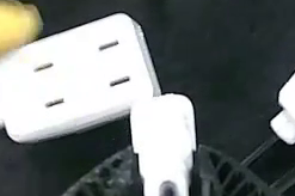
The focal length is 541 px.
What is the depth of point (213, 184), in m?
0.119
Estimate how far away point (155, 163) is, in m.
0.125
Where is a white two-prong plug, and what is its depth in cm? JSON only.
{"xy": [165, 136], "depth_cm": 12.8}
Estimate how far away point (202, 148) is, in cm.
13.4
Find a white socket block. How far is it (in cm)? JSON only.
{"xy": [67, 81], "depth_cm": 16.8}
